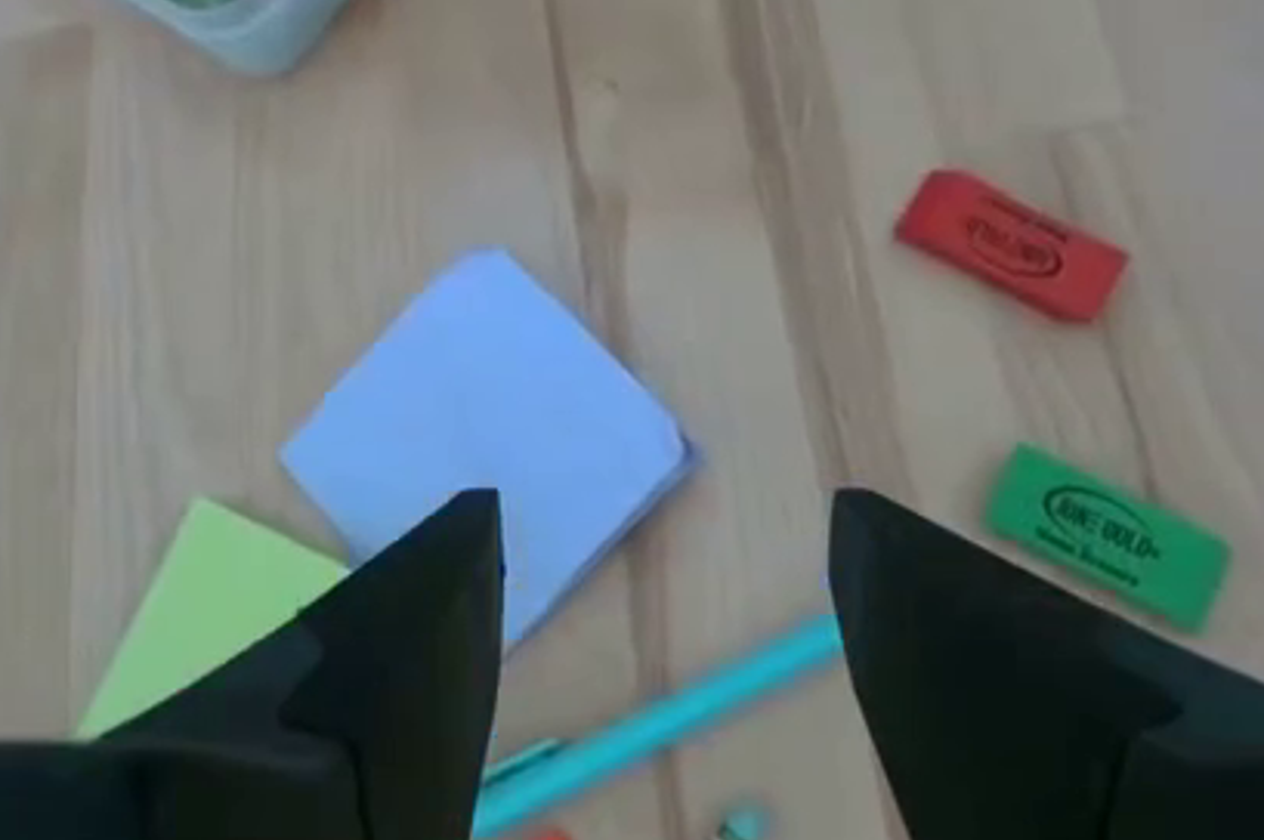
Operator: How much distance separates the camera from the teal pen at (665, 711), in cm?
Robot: 21.5 cm
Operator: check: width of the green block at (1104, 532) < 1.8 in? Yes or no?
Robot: yes
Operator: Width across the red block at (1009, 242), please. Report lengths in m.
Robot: 0.021 m
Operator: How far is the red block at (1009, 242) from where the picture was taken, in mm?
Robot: 234 mm
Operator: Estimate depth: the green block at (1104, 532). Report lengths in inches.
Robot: 8.3 in
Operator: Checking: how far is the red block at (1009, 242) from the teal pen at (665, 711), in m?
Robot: 0.133 m
